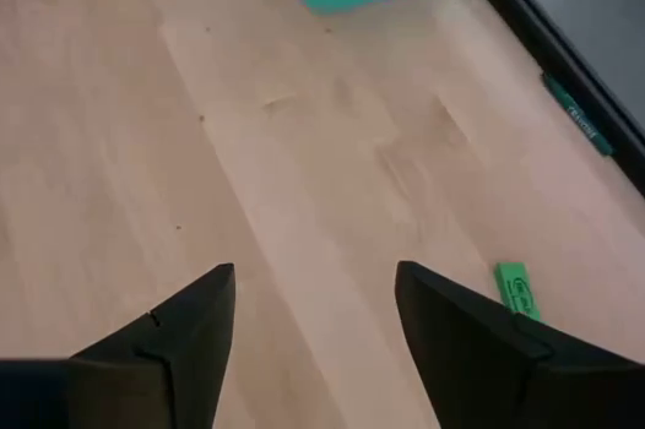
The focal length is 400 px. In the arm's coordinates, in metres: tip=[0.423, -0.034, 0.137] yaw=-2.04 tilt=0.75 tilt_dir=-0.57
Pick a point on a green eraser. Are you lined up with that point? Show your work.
Green eraser: at (515, 289)
Going straight down, the gripper lands at: (273, 328)
Offset right in the image ~ 0.166 m
Offset up in the image ~ 0.026 m
Image right, in the arm's axes = (cos(yaw), sin(yaw)) = (cos(-2.04), sin(-2.04)) = (-0.452, -0.892)
Image up, in the arm's axes = (-sin(yaw), cos(yaw)) = (0.892, -0.452)
Move = offset right * image right + offset up * image up = 0.166 * (-0.452, -0.892) + 0.026 * (0.892, -0.452) = (-0.052, -0.160) m
New position = tip + move = (0.423, -0.034) + (-0.052, -0.160) = (0.371, -0.194) m
Length of the move = sqrt((-0.052)**2 + (-0.160)**2) = 0.168 m
Lined up (within 0.02 m)? 0.168 >= 0.02, so no
